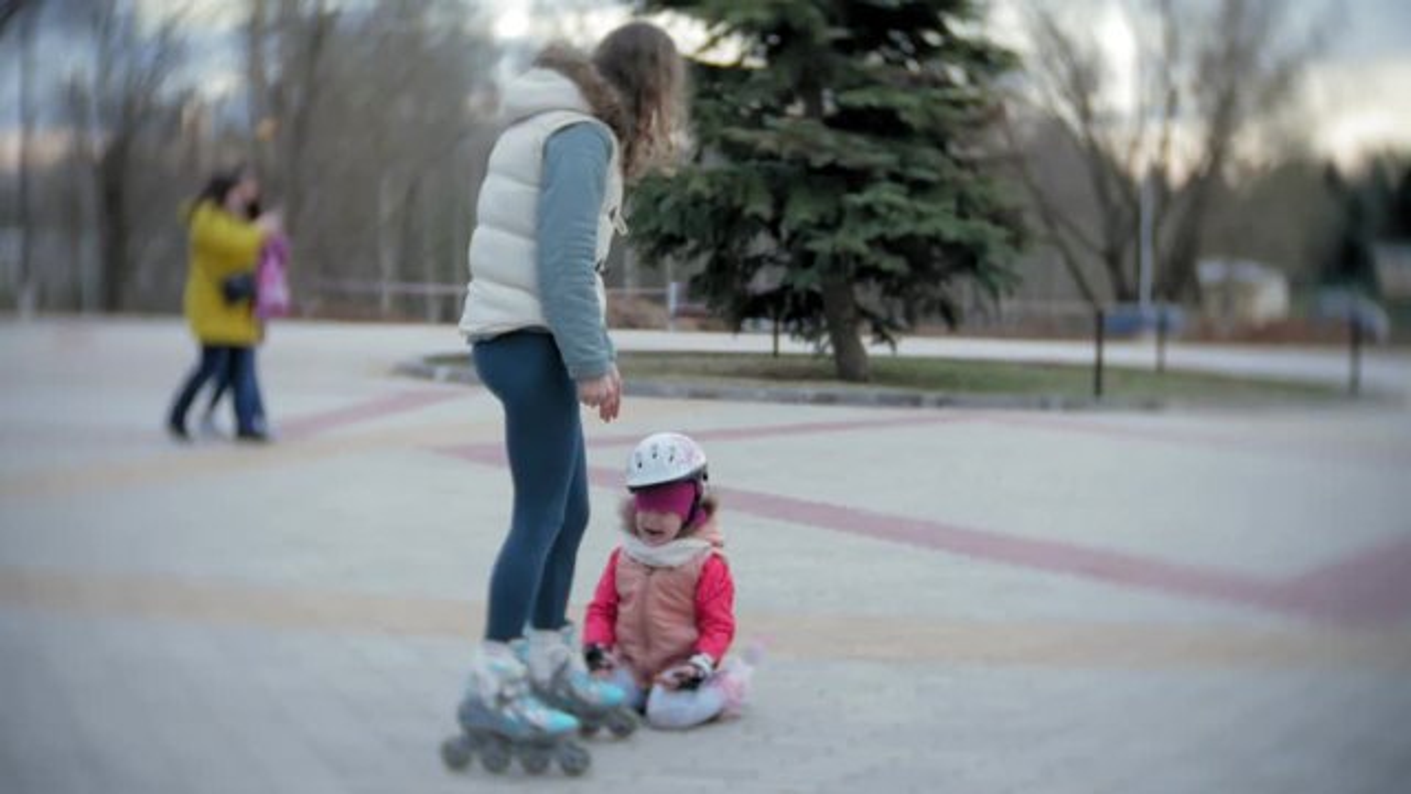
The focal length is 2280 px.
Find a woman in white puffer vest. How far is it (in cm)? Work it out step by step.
Position in the image: (552, 353)
Edge pixels: (519, 737), (585, 56)
Apparent size = sqrt((585 - 519)**2 + (737 - 56)**2) = 684 px
Real size ~ 149.5 cm
Depth = focal length * real size / apparent size = 2280 * 149.5 / 684 = 498.3 cm
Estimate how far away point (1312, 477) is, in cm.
429.2
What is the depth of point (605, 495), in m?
5.196
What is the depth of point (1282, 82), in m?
3.922
